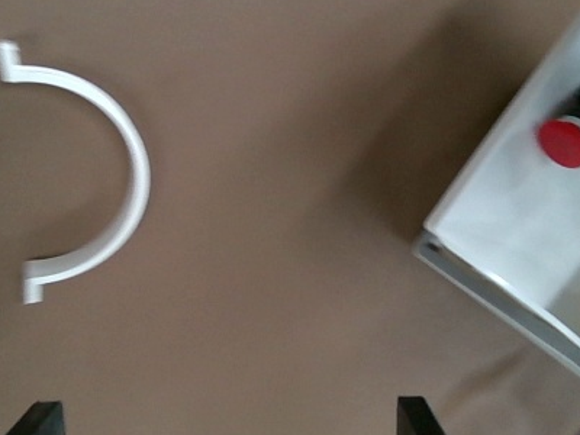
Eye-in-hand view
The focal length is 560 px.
Query: Checking: how far is the spot at pixel (434, 348) from my camera right now? (in inches) Spell it out.
Result: Twenty-six inches.
Query: The spot at pixel (195, 405) — depth? (in inches) Spell it out.
Result: Twenty-two inches.
Query: The spot at pixel (83, 54) or the spot at pixel (384, 260): which one is nearer the camera?
Result: The spot at pixel (83, 54).
Query: what is distance of the spot at pixel (360, 428) to the camera
(in inches) Spell it out.
Result: Twenty-six inches.
Query: Estimate how far from the lens the spot at pixel (563, 290) is. (in inches) Spell it out.
Result: Eighteen inches.
Query: how far is the spot at pixel (360, 428) from the spot at pixel (83, 54) in real life
(in inches) Spell it out.
Result: Twenty inches.
